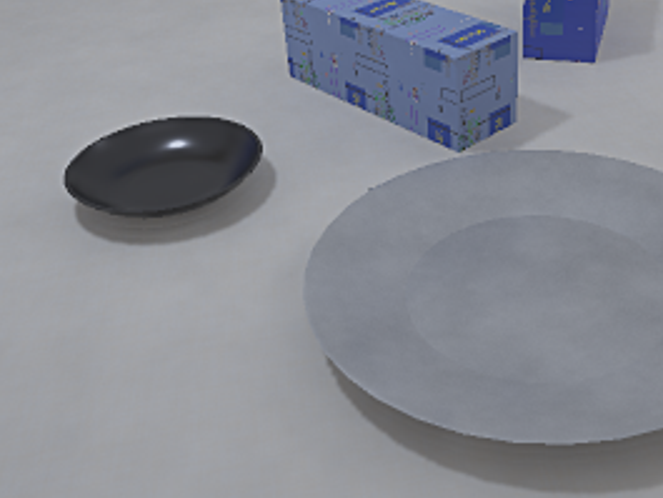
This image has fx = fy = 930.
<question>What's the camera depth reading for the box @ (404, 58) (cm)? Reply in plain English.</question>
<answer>The distance from the camera to the box @ (404, 58) comes out to 66.4 cm.</answer>
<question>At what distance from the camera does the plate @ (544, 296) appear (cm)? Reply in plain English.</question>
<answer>The distance from the camera to the plate @ (544, 296) comes out to 51.4 cm.</answer>
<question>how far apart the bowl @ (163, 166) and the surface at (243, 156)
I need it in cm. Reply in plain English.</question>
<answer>The real-world distance between the bowl @ (163, 166) and the surface at (243, 156) is approximately 6.0 cm.</answer>
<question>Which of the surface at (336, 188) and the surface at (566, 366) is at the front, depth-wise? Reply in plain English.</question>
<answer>Comparing the surface at (336, 188) and the surface at (566, 366), the smaller distance from the camera belongs to the surface at (566, 366).</answer>
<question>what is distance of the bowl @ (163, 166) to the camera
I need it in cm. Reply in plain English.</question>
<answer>Seen from the camera, the bowl @ (163, 166) lies at a depth of 67.9 cm.</answer>
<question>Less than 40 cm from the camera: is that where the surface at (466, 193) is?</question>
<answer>No</answer>
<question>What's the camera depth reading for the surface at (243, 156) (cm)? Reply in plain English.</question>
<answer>Judging by eye, the surface at (243, 156) is 66.3 cm from the camera.</answer>
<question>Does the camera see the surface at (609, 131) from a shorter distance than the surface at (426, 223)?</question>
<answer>No</answer>
